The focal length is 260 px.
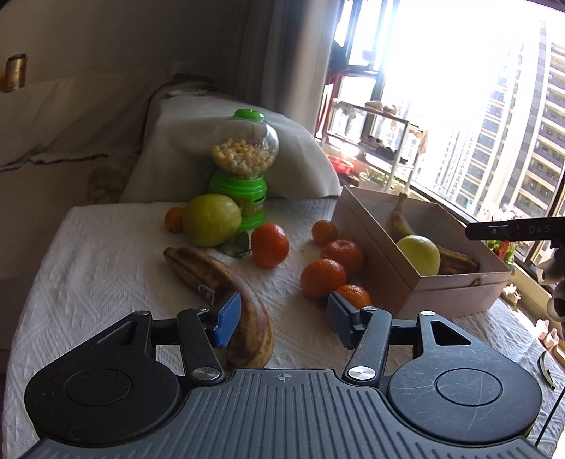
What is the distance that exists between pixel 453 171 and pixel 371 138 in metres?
0.793

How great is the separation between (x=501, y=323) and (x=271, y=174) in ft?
1.298

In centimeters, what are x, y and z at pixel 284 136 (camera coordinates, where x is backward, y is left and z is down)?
(-35.3, -0.2, -13.5)

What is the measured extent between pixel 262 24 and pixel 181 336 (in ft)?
2.356

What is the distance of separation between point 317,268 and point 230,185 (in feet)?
0.495

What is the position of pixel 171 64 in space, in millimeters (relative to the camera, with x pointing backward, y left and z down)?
(-867, 462, -701)

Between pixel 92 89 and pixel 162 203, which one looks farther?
pixel 92 89

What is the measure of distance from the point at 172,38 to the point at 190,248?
1.067m

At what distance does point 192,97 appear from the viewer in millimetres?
512

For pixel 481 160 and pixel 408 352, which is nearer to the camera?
pixel 408 352

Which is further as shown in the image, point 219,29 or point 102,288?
point 219,29

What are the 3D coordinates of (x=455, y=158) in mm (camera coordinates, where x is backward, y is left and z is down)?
(-1866, -1488, -647)

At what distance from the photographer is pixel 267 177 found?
0.369 meters

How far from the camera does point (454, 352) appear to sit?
0.203ft

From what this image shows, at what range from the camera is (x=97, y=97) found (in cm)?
62.4

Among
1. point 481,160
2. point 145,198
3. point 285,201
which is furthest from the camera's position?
point 481,160

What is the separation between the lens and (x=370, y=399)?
0.168 feet

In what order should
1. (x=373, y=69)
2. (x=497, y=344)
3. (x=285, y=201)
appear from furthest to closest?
(x=373, y=69), (x=285, y=201), (x=497, y=344)

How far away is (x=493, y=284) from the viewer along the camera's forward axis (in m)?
0.241

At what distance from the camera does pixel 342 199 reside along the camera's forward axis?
35.7 centimetres

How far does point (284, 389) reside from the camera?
0.056 m

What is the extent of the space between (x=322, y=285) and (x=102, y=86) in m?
0.911

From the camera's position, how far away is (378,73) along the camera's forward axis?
2191 mm
